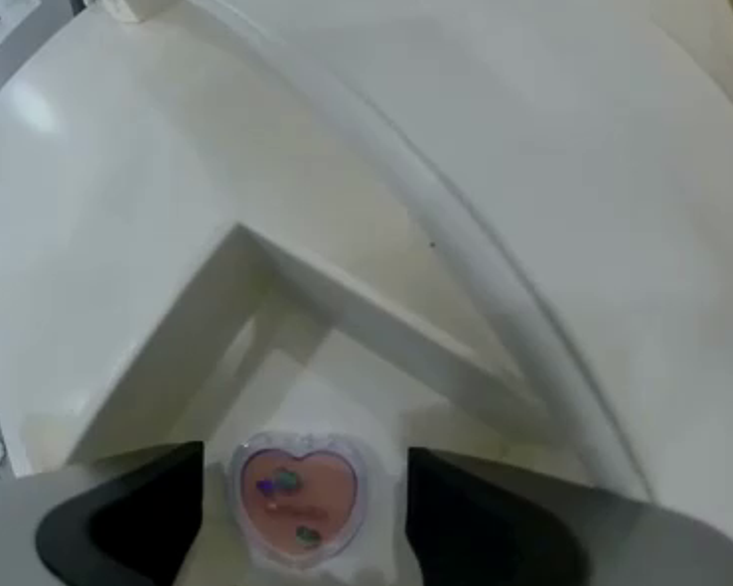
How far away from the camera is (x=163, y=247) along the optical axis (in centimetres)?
14.8

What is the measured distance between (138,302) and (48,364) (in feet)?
0.294

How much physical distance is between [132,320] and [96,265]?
54mm

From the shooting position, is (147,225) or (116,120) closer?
(147,225)

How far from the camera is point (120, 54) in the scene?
0.202 m

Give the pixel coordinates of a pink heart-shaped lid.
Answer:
(296, 489)

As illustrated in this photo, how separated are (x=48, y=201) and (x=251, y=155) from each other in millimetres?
189

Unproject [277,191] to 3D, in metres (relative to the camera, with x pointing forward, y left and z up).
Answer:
(0.157, 0.048, 0.057)

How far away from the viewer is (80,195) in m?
0.159

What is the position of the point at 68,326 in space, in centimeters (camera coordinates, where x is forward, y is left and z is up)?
(13.4, 18.9, -2.0)

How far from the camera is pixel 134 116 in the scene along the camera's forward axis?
0.175 metres

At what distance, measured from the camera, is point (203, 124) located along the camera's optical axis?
16.9 cm

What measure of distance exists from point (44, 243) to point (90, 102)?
0.153m

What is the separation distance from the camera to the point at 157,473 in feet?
0.171

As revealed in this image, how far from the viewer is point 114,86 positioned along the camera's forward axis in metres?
0.188

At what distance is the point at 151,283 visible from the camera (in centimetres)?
14.3
